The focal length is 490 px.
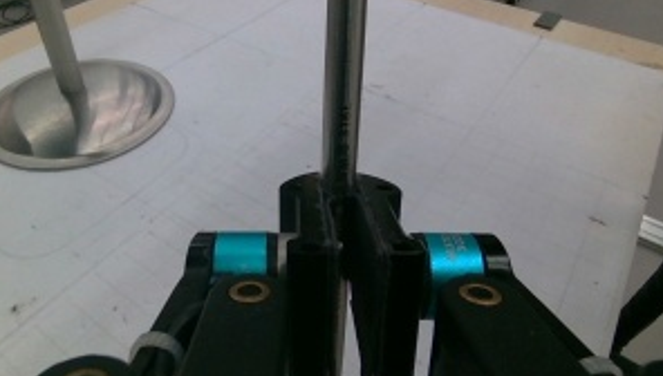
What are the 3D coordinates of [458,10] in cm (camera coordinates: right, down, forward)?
(13.7, -19.6, 54.8)

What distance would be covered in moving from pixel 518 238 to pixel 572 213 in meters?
0.047

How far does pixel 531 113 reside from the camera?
40.4 cm

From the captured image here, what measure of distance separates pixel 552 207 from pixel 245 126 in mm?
220

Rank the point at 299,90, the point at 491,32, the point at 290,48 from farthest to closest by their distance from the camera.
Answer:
the point at 491,32 > the point at 290,48 > the point at 299,90

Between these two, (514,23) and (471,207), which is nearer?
(471,207)

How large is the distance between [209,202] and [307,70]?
6.98 inches

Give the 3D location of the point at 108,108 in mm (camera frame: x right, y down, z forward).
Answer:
(-172, -61, 361)

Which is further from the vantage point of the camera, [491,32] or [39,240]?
[491,32]

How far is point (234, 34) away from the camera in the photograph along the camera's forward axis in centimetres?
47.2

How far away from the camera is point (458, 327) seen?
6.8 centimetres

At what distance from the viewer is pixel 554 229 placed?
31.3 centimetres

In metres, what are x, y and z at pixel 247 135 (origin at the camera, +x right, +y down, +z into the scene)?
(-0.063, -0.039, 0.359)

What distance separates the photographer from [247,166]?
334 mm

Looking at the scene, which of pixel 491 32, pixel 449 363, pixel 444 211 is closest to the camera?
pixel 449 363

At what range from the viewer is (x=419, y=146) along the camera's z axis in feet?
1.189

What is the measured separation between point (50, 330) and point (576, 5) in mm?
2214

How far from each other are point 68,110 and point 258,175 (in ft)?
0.529

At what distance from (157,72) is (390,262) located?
1.260 feet

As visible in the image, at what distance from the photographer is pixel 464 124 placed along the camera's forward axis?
0.388 metres

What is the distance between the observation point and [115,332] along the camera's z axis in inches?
9.31

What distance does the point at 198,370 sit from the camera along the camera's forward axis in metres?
0.056

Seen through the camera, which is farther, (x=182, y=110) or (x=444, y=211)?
(x=182, y=110)
